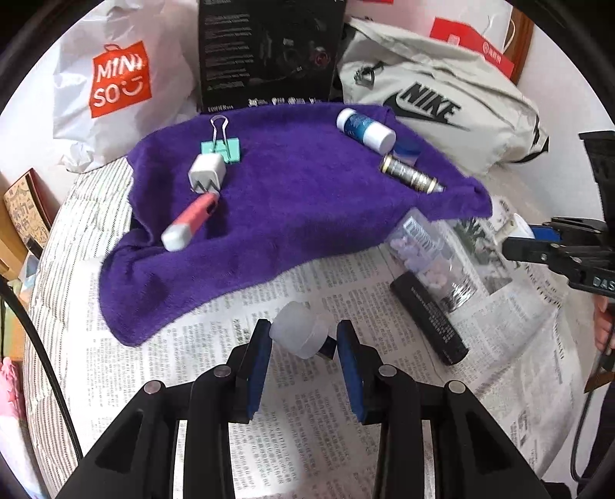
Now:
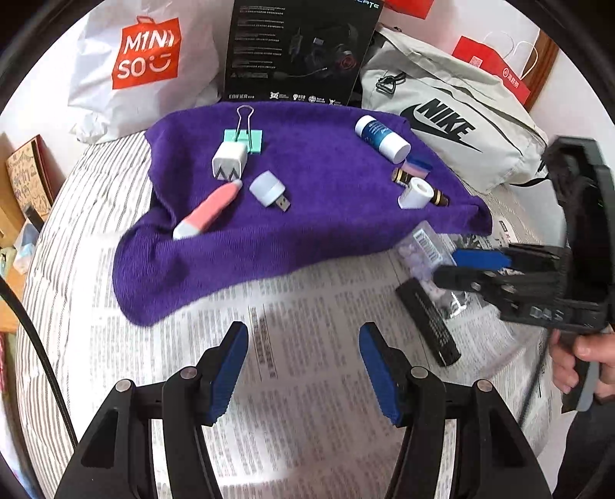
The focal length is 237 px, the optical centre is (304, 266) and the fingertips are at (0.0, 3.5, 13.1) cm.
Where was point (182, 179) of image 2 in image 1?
[163, 196]
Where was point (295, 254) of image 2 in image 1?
[277, 259]
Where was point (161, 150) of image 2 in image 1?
[141, 171]
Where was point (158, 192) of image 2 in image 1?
[136, 213]
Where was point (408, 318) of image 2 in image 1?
[406, 315]
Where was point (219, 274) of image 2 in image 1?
[200, 288]
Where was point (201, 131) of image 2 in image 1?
[180, 147]
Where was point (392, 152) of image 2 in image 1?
[376, 142]
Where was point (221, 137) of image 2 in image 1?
[199, 150]
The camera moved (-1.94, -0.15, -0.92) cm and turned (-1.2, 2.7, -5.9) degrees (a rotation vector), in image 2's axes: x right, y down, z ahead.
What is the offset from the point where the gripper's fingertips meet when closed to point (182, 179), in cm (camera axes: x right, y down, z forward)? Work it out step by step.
In image 1: (163, 196)
Lens distortion: too large to triangulate
Estimated depth: about 18.0 cm
Right of the camera: about -10.8 cm
Down from the camera: about -7.8 cm
From the fingertips = (right, down, depth) - fingertips = (-10.8, -7.8, 18.0) - (0.0, 3.5, 13.1) = (-10.8, -11.3, 4.9) cm
Between the fingers? no
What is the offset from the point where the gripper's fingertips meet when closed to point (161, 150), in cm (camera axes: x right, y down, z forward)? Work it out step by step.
In image 1: (141, 171)
Lens distortion: too large to triangulate
Estimated depth: about 16.7 cm
Right of the camera: about -13.0 cm
Down from the camera: about -10.6 cm
From the fingertips = (right, down, depth) - fingertips = (-13.0, -10.6, 16.7) - (0.0, 3.5, 13.1) = (-13.0, -14.1, 3.6) cm
Between the fingers? no
